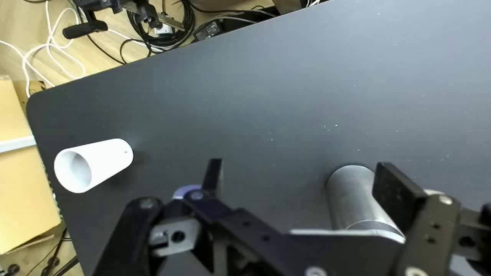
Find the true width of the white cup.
3.2 inches.
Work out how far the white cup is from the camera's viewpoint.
20.4 inches.
